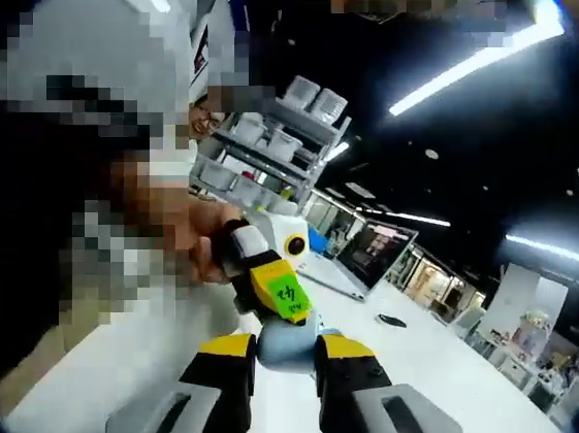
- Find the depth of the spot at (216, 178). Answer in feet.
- 7.1 feet.
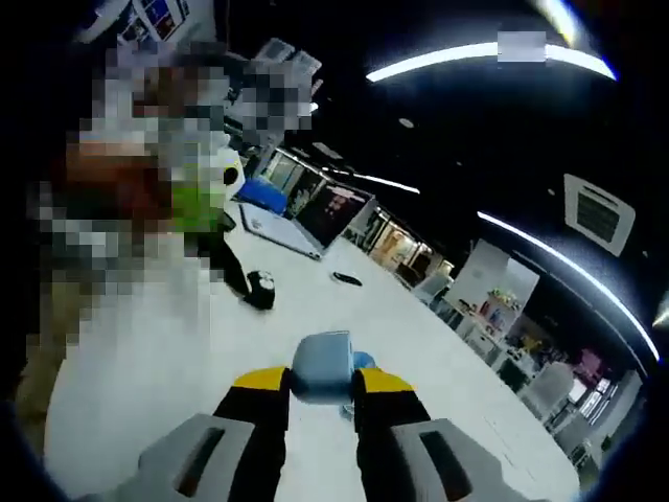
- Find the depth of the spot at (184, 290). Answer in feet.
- 0.7 feet.
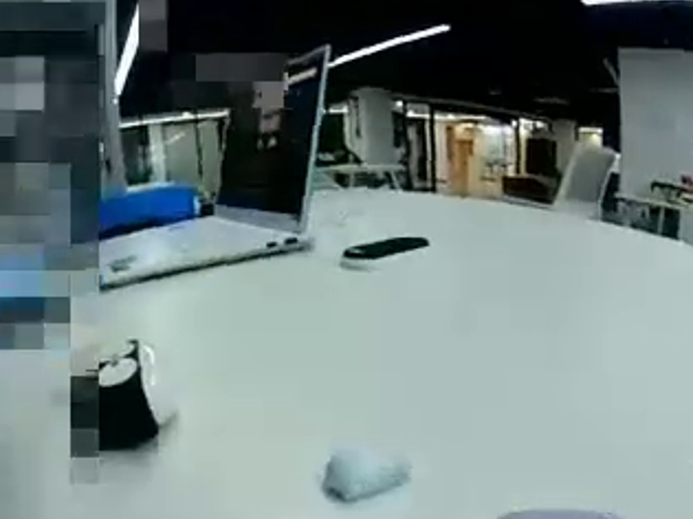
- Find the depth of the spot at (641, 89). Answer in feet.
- 13.8 feet.
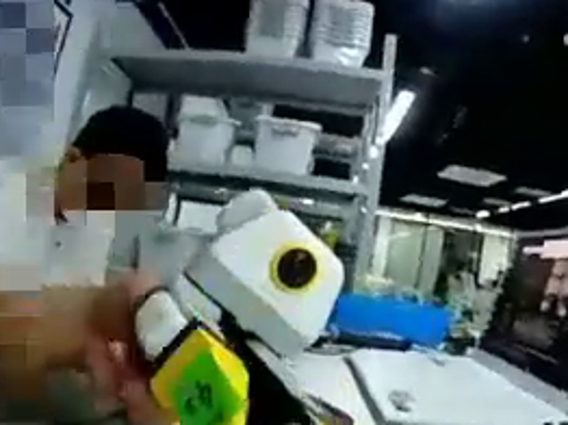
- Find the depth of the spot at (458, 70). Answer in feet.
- 11.5 feet.
